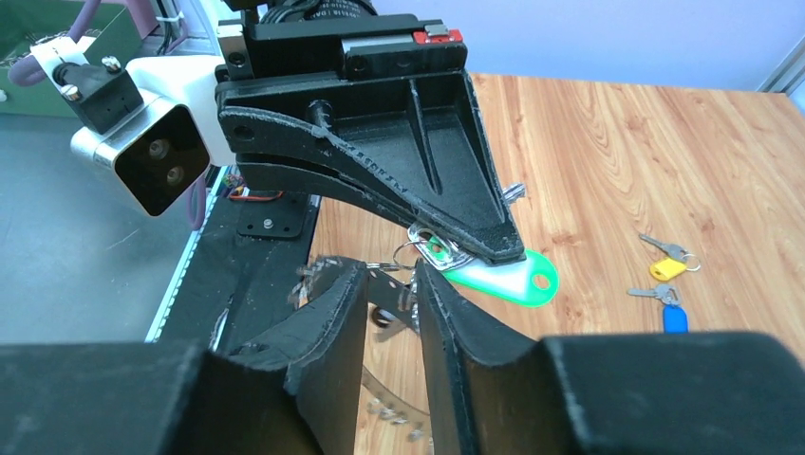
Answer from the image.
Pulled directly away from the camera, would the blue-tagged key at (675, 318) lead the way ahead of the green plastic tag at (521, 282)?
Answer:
Yes
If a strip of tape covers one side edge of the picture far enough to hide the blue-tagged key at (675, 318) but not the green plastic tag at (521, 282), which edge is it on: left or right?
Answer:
Right
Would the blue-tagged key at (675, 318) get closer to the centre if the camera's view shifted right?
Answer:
Yes
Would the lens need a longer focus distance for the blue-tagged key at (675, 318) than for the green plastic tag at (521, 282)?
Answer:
Yes
